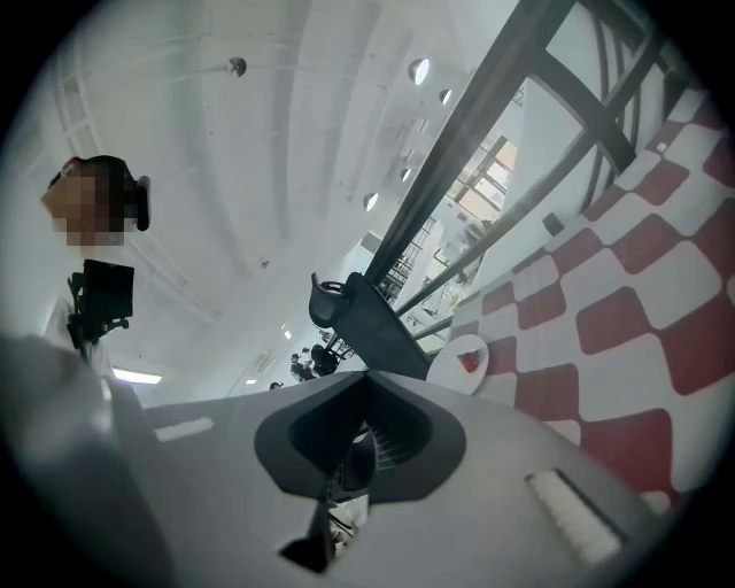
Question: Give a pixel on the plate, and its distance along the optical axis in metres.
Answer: x=465, y=358, 0.31 m

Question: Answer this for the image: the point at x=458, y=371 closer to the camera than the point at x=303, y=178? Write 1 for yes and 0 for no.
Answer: 1

